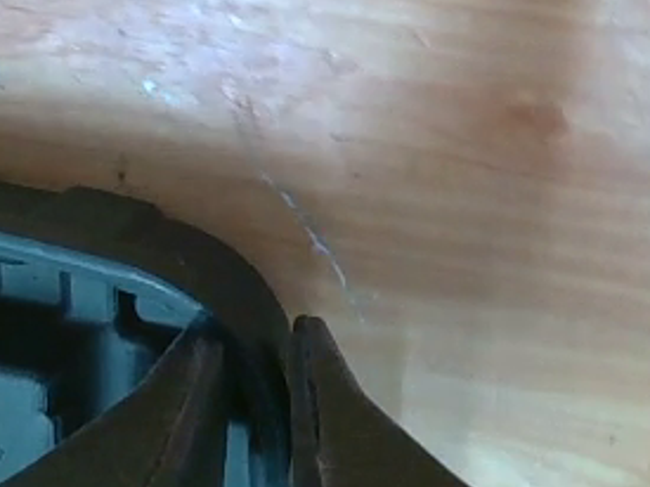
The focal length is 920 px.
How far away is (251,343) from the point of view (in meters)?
0.142

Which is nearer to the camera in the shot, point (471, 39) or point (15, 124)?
point (471, 39)

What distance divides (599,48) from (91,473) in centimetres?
9.5

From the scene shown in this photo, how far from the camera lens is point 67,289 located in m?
0.156

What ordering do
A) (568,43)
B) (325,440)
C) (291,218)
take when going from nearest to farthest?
(325,440) < (568,43) < (291,218)

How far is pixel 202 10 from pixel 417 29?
0.035 metres

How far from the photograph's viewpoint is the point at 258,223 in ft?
0.525

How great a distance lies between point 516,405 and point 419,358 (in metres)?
0.019

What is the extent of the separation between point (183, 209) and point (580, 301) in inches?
2.74

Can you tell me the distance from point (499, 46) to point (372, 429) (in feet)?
0.223

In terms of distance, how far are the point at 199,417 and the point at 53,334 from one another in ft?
0.213

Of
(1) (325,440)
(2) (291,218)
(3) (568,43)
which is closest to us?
(1) (325,440)

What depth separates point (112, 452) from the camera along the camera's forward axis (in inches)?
3.51

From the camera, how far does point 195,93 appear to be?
15.3 centimetres

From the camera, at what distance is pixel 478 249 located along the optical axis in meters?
0.153

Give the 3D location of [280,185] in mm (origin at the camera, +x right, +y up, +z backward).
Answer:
(-8, 10, -156)

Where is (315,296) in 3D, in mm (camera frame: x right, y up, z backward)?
(-2, -9, -164)

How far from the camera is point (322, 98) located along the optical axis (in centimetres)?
14.8

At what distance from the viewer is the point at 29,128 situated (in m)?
0.162

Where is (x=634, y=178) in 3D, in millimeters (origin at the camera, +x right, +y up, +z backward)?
(48, 10, -143)

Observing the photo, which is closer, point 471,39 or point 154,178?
point 471,39

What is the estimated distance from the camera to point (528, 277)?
153 millimetres

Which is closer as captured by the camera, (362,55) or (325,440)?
(325,440)
